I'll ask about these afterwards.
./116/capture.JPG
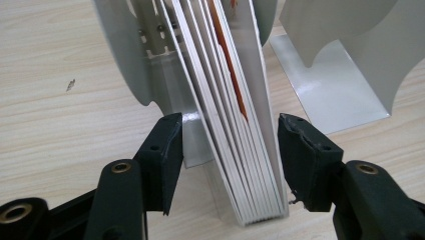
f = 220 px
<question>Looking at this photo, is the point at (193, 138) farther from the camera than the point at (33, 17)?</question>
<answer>No</answer>
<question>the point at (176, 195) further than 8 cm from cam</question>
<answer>Yes</answer>
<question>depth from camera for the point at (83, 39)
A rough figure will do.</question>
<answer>27 cm</answer>
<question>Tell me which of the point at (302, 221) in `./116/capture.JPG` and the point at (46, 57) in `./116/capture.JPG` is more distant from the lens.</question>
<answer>The point at (46, 57) in `./116/capture.JPG`</answer>
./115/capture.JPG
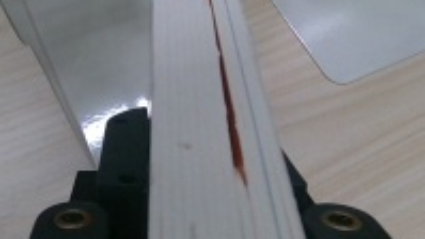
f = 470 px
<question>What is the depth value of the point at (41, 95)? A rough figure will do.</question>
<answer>24 cm</answer>
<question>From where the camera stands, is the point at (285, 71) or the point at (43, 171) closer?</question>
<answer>The point at (43, 171)</answer>
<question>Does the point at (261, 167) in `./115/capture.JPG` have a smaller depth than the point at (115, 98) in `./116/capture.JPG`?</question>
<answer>Yes</answer>
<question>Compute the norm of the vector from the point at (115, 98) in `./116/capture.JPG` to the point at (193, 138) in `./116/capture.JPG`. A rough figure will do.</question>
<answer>10 cm</answer>
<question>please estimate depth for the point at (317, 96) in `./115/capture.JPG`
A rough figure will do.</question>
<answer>26 cm</answer>
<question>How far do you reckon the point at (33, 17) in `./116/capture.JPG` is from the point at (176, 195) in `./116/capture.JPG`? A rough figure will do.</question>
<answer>30 cm</answer>
